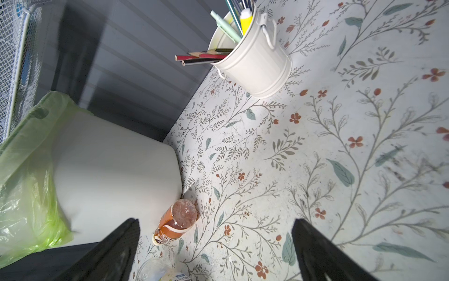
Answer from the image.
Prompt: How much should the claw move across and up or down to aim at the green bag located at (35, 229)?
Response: That's 0.261 m left and 0.127 m down.

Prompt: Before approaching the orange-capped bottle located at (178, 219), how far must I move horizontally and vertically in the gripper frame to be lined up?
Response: The in-plane displacement from the gripper axis to the orange-capped bottle located at (178, 219) amounts to 0.070 m left and 0.178 m down.

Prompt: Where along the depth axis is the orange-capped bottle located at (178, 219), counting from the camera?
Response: The camera is 0.301 m from the orange-capped bottle located at (178, 219).

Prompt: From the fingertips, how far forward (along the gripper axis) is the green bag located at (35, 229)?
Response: Roughly 0.088 m.

